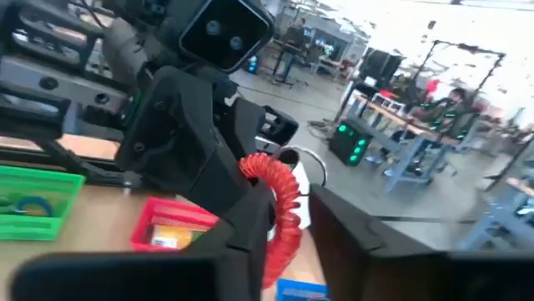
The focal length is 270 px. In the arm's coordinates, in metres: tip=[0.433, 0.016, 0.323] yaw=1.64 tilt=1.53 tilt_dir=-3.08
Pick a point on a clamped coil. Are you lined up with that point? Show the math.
Clamped coil: at (279, 208)
Where the gripper would land if lowered vertically: (292, 194)
Error right in the picture ≈ -0.003 m
Error up in the picture ≈ -0.004 m
Picture right, in the arm's axes = (cos(yaw), sin(yaw)) = (cos(1.64), sin(1.64)) = (-0.069, 0.998)
Picture up, in the arm's axes = (-sin(yaw), cos(yaw)) = (-0.998, -0.069)
Move = error right * picture right + error up * picture up = -0.003 * (-0.069, 0.998) + (-0.004) * (-0.998, -0.069) = (0.004, -0.003) m
New position = tip + move = (0.433, 0.016) + (0.004, -0.003) = (0.437, 0.013) m
Distance to move = sqrt(0.004^2 + (-0.003)^2) = 0.005 m
Lined up (within 0.02 m)? 0.005 < 0.02, so yes
